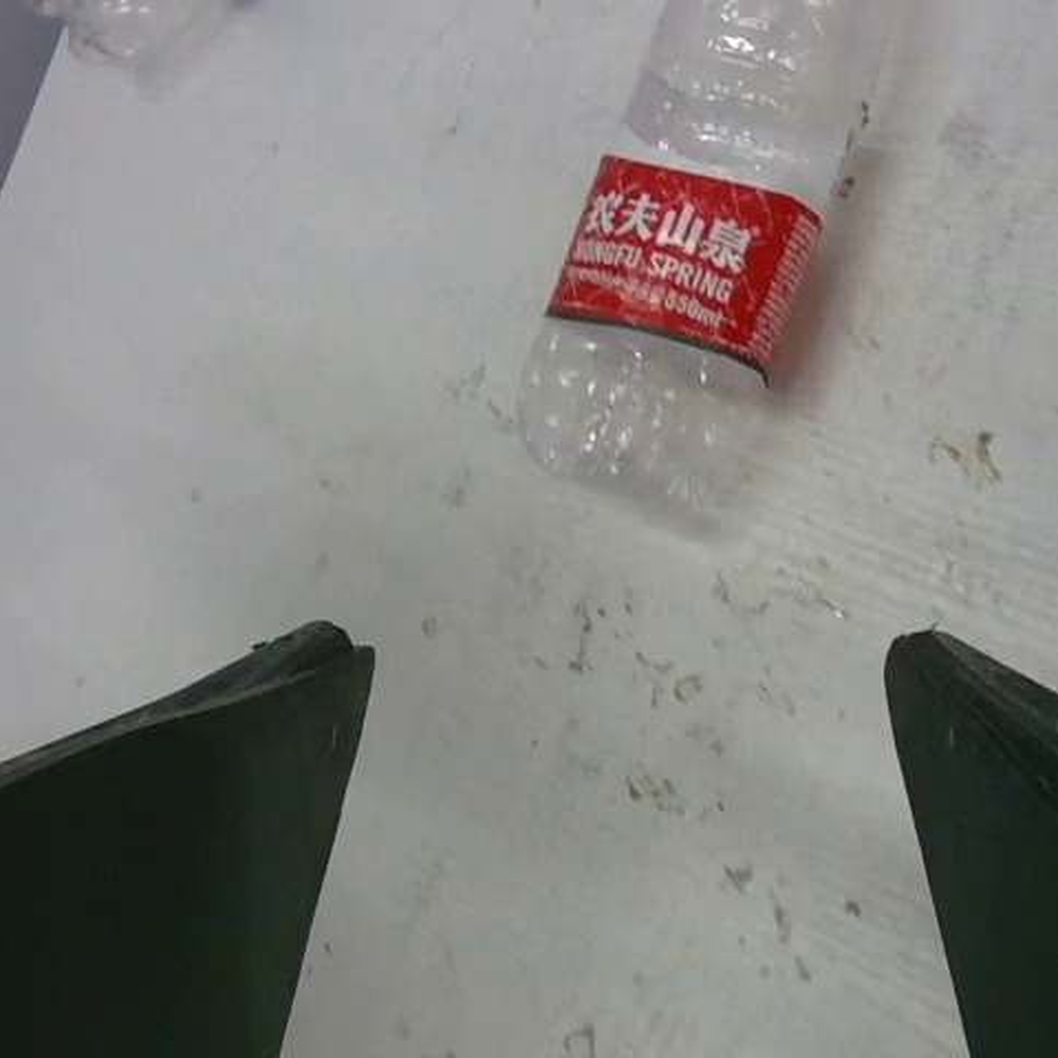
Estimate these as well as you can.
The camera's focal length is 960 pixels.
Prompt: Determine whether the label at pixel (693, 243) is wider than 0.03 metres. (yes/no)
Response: yes

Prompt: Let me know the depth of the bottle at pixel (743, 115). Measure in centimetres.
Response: 27.6

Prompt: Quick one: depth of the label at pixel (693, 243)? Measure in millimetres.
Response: 255

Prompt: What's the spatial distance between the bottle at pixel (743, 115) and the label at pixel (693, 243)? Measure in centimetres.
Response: 5.1

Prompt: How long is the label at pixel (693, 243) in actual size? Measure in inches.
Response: 2.5

